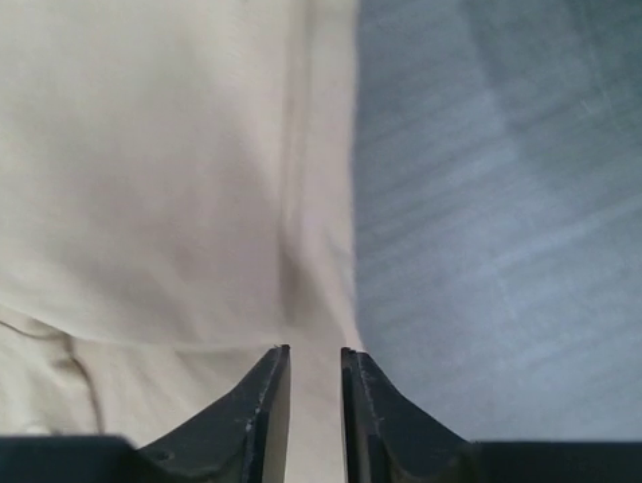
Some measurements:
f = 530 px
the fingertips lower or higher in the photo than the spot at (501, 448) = Higher
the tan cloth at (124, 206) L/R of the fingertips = Left
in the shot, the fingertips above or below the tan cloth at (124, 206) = Below
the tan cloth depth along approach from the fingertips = 4 centimeters
